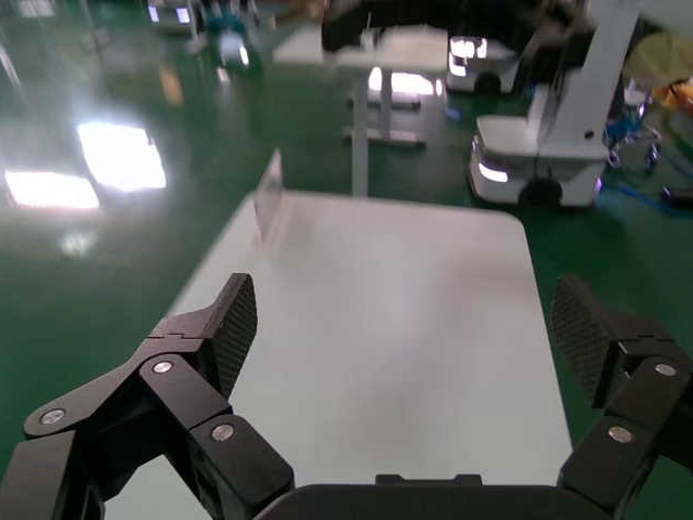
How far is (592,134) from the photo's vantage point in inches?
59.04

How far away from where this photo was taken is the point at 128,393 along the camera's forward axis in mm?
108

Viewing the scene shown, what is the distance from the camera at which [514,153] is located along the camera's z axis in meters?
1.534

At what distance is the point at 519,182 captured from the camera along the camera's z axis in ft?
5.260

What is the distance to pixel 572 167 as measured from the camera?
1.548 metres
